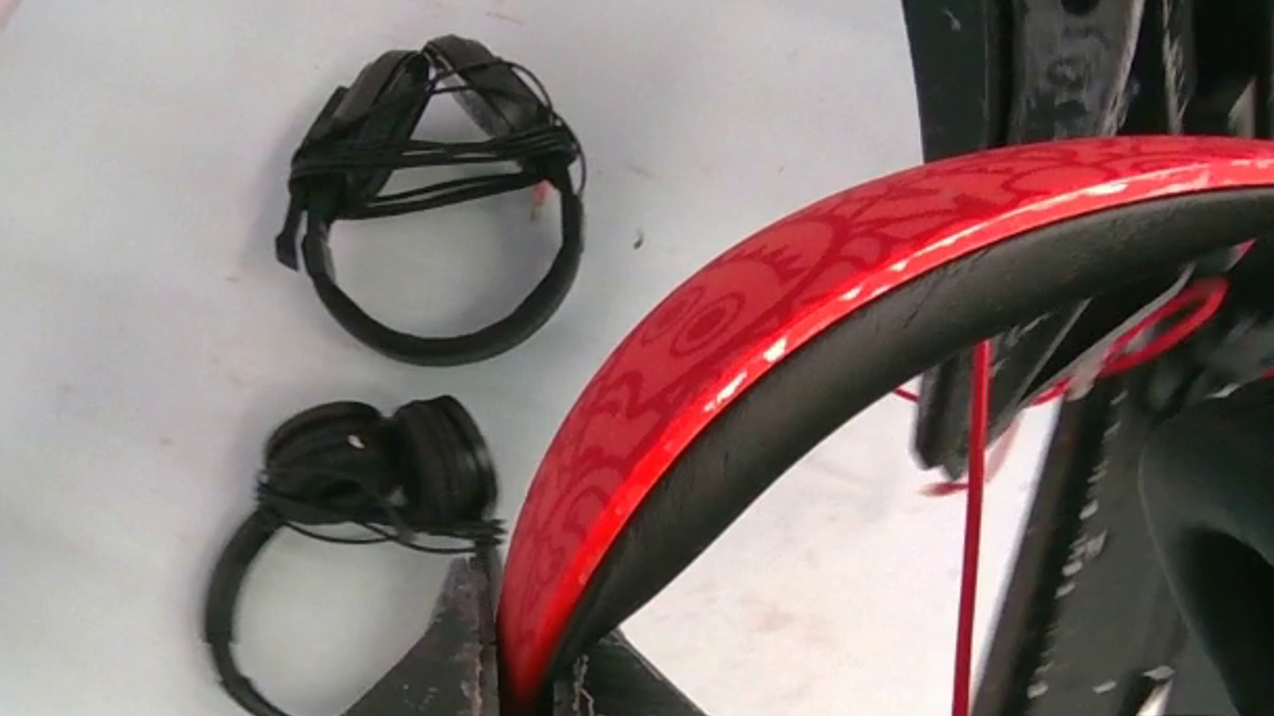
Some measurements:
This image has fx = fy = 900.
Query: If the two vertical halves of the frame changed places, would the black headphones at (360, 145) be found to the right of the centre line?
Result: Yes.
Query: To spot the black headphones near the end of an edge-to-edge sweep of the photo, should the sweep begin at the right or left edge?
Result: Right.
